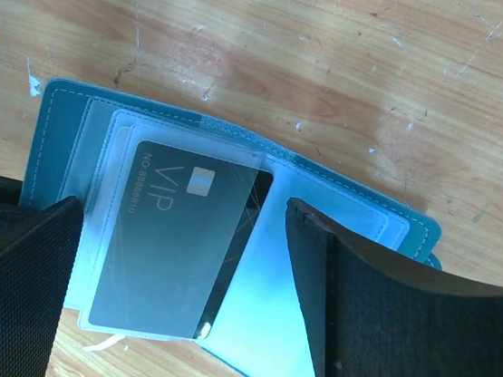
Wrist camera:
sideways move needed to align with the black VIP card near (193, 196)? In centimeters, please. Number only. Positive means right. +0.4
